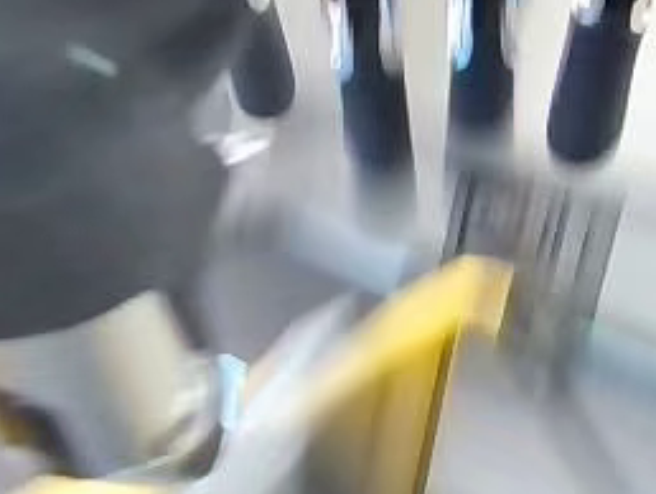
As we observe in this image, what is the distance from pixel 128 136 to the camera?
0.069 meters

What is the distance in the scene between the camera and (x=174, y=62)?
67 millimetres

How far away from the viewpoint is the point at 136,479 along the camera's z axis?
0.090m

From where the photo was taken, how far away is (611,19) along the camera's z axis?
5.24 inches

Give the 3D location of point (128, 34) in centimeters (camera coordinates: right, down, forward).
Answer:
(-1.5, -1.7, 6.1)

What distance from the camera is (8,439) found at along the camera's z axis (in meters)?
0.090

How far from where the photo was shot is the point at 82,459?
0.088m

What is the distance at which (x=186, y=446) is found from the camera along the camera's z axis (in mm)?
93

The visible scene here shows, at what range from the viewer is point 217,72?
7.6 centimetres

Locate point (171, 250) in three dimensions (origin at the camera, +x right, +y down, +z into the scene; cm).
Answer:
(-1.5, 0.0, 8.0)

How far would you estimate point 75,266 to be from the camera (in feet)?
0.249
